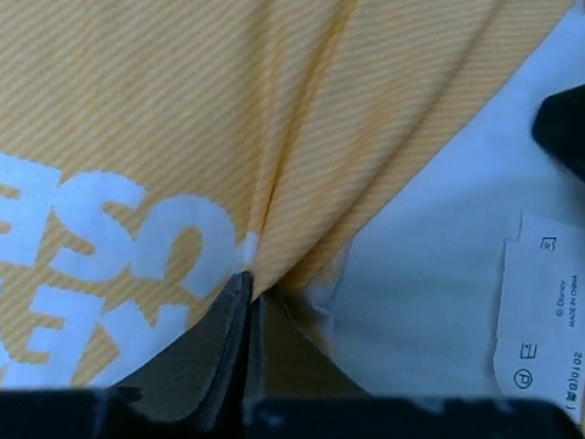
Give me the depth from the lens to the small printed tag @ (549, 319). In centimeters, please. 15.0 cm
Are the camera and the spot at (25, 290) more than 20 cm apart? No
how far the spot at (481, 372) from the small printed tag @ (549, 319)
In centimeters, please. 2.4 cm
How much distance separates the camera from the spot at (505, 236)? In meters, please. 0.153 m
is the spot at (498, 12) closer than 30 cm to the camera Yes
